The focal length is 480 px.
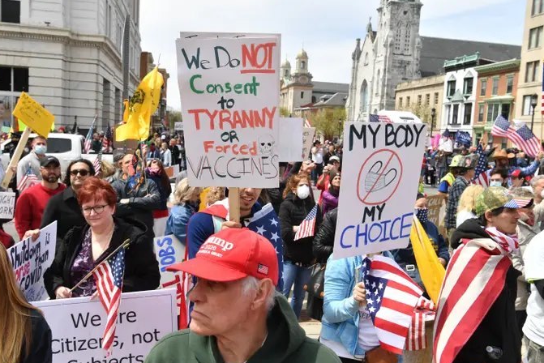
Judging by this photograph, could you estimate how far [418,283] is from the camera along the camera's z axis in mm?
4349

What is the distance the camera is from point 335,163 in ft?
35.0

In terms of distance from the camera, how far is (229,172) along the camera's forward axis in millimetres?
3446

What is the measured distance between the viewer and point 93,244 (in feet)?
11.7

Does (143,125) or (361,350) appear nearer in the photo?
(361,350)

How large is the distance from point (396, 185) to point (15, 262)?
9.43 feet

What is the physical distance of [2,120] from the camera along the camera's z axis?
26.3 m

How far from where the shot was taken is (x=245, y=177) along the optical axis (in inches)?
136

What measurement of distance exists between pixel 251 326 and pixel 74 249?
2262 millimetres

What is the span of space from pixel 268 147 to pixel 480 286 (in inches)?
65.0

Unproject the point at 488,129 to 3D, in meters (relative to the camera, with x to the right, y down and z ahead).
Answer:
(24.68, -5.96, 54.49)

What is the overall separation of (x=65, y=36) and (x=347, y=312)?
26.8 meters

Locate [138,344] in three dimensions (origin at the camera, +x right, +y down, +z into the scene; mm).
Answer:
(-994, 1214, 3560)

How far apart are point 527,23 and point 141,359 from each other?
53.4 m

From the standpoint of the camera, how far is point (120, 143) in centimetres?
1814

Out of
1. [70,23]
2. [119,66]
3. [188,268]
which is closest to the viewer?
[188,268]

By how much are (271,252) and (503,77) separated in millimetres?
57620

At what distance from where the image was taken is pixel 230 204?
333 centimetres

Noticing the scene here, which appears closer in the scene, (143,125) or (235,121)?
(235,121)

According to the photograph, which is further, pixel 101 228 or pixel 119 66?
pixel 119 66

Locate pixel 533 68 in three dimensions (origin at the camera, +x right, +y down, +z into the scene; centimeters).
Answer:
(2544, -1102, 4655)

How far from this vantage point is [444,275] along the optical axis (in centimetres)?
331

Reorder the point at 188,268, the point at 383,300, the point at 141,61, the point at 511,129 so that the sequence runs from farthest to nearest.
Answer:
the point at 141,61 > the point at 511,129 > the point at 383,300 > the point at 188,268
